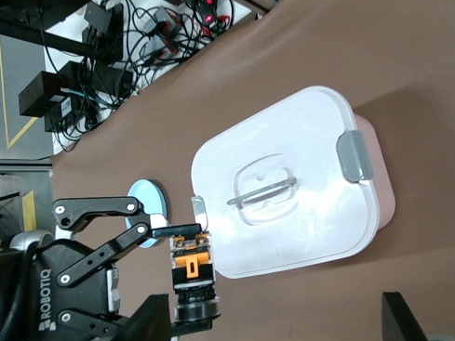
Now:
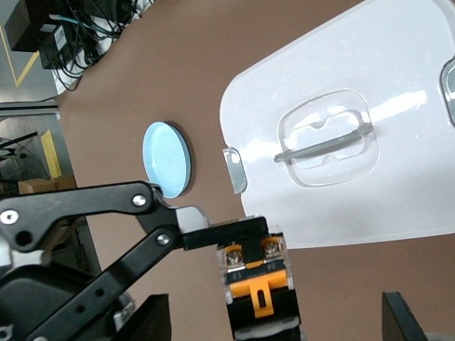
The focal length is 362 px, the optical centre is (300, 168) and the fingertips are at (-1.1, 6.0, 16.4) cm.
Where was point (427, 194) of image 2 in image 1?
[330, 228]
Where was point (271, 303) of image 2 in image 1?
[197, 270]
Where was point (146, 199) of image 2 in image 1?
[134, 206]
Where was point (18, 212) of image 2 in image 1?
[64, 207]
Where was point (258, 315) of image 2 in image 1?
[189, 276]
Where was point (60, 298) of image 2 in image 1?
[78, 256]
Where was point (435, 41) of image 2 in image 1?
[333, 123]
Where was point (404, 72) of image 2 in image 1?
[315, 142]
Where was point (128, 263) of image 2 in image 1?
[119, 241]
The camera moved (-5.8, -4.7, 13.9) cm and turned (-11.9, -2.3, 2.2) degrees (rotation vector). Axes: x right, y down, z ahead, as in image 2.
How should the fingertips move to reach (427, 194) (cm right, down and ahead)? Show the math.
Same point in image 1: (330, 228)
Lens distortion: small
With the camera's turn undone = (330, 228) rotated by (11.9, 2.3, -2.2) degrees = (345, 151)
Disparity in x = 345 − 427 = -82 px
Pixels from centre = 345 − 300 = 45 px
Depth = (focal length × move right − pixels from centre × move ahead) / disparity = (362 × (-5.8) − 45 × 13.9) / (-82) = (-2099.6 − 625.5) / (-82) = -2725.1 / (-82) = 33.2 cm
Right of the camera = (x − centre x) × depth / focal length = (427 − 300) × 33.2 / 362 = 11.6 cm
Down from the camera = (y − centre y) × depth / focal length = (194 − 168) × 33.2 / 362 = 2.4 cm
Offset = (right, down, depth) − fingertips = (11.6, 2.4, 33.2) − (-1.1, 6.0, 16.4) = (12.7, -3.6, 16.8) cm
Between the fingers? no
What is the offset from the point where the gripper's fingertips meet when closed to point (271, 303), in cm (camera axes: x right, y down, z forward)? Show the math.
Same point in image 1: (197, 270)
Lens distortion: small
With the camera's turn undone = (197, 270) rotated by (11.9, 2.3, -2.2) degrees = (218, 195)
Disparity in y = 195 − 303 = -108 px
Pixels from centre = 195 − 168 = 27 px
Depth = (focal length × move down − pixels from centre × move ahead) / disparity = (362 × (-4.7) − 27 × 13.9) / (-108) = (-1701.4 − 375.3) / (-108) = -2076.7 / (-108) = 19.2 cm
Right of the camera = (x − centre x) × depth / focal length = (271 − 300) × 19.2 / 362 = -1.5 cm
Down from the camera = (y − centre y) × depth / focal length = (303 − 168) × 19.2 / 362 = 7.2 cm
Offset = (right, down, depth) − fingertips = (-1.5, 7.2, 19.2) − (-1.1, 6.0, 16.4) = (-0.4, 1.2, 2.8) cm
Between the fingers? no
